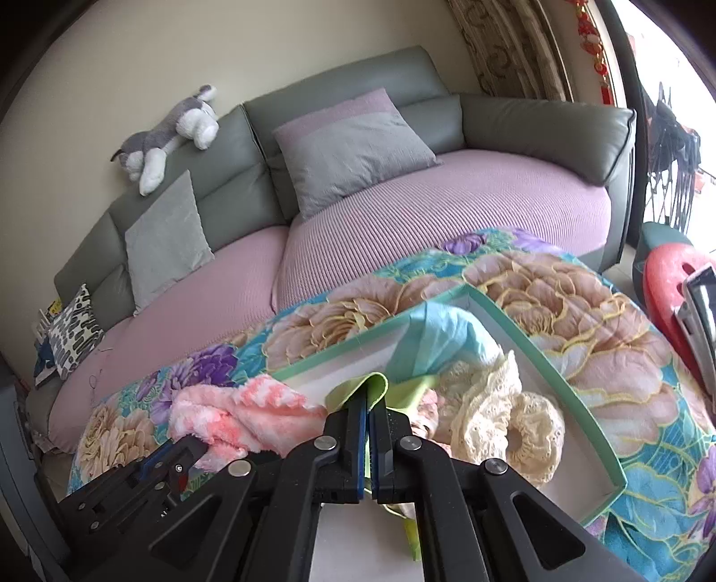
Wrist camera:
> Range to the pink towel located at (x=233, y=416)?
16.5 centimetres
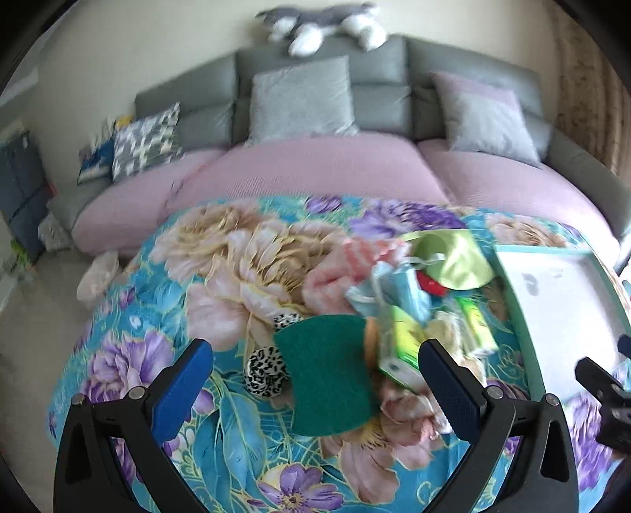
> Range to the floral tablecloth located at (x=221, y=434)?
18.0 centimetres
